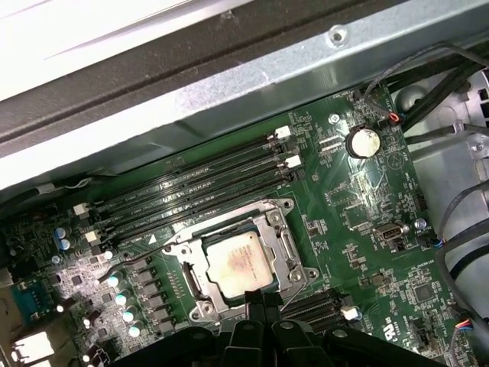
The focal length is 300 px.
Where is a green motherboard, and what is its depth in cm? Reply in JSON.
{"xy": [355, 218], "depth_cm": 22.3}
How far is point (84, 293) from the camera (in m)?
0.228
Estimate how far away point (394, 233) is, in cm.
21.2
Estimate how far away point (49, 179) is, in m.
0.168
